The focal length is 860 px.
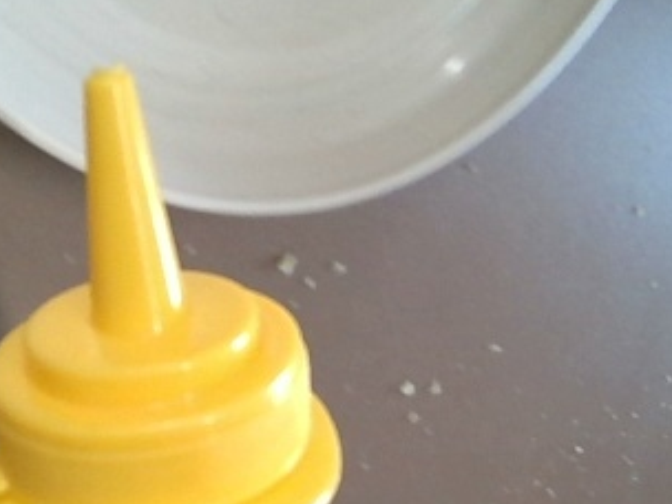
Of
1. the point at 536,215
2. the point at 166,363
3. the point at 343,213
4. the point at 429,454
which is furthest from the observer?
the point at 429,454

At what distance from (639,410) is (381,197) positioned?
20.3 cm

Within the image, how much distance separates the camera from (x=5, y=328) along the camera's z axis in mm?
194

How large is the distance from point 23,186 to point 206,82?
4.6 centimetres

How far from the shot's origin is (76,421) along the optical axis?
0.092 meters

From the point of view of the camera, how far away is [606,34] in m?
0.273

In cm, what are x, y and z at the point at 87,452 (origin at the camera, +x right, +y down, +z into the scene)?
(-2.7, 2.2, 9.1)

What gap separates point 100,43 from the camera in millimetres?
173

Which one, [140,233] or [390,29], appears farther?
[390,29]

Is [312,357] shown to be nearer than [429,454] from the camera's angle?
Yes

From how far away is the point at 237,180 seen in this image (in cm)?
19.0

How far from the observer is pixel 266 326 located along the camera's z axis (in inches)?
4.09

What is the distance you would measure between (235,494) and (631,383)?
307 millimetres

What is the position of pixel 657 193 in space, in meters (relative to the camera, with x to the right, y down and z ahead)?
(0.116, -0.020, 0.323)

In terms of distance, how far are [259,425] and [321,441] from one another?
11 millimetres

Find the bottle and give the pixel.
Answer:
(153, 465)

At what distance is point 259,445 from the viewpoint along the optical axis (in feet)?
0.320

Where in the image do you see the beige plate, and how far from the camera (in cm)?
[237,1], 19.0 cm

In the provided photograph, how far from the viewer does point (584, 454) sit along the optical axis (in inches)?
14.68
